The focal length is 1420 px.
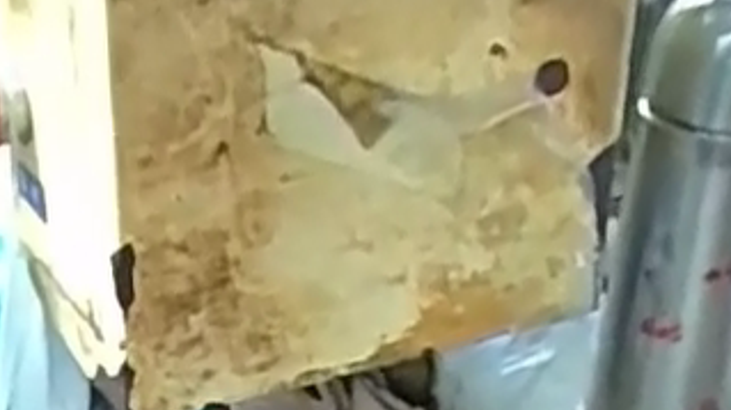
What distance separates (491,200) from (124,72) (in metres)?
0.155

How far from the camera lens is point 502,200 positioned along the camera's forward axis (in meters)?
0.525

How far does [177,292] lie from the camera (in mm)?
468

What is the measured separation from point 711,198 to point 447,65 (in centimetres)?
18.4

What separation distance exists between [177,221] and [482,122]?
0.382 ft

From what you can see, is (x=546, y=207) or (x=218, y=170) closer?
(x=218, y=170)

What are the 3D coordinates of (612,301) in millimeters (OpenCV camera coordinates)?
(114, 45, 667)

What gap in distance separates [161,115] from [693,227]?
27.9cm

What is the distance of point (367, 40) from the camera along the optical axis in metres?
0.475

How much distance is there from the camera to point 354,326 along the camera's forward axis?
50.8 cm

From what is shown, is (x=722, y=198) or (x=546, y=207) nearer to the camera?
(x=546, y=207)

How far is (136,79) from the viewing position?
0.433 metres

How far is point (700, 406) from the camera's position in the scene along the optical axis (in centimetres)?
65.7

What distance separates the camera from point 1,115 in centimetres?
52.0

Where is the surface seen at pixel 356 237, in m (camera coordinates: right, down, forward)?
(-0.003, 0.011, 0.497)

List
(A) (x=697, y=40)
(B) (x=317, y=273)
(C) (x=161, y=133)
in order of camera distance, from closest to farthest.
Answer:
(C) (x=161, y=133) < (B) (x=317, y=273) < (A) (x=697, y=40)

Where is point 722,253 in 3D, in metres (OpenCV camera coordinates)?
(0.154, 0.021, 0.631)

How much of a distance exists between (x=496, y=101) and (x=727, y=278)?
0.179 metres

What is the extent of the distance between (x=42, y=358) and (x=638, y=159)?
0.276m

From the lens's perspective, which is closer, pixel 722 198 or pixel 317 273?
pixel 317 273

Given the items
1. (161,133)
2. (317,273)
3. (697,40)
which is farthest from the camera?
(697,40)

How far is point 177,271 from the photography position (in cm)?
46.6

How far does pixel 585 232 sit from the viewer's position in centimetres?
55.1
